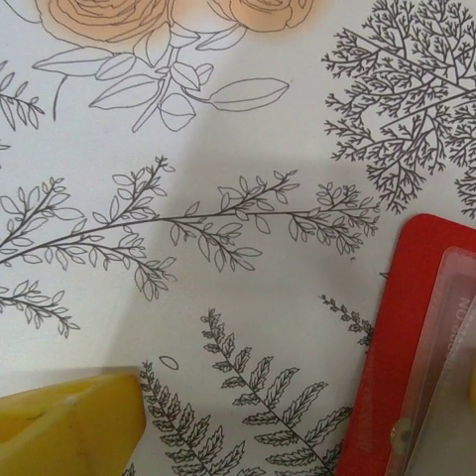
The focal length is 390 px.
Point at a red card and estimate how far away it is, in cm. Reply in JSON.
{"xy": [427, 235], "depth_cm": 9.9}
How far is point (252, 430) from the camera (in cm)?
9.4
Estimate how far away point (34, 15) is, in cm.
9.8
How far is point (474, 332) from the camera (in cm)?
9.6
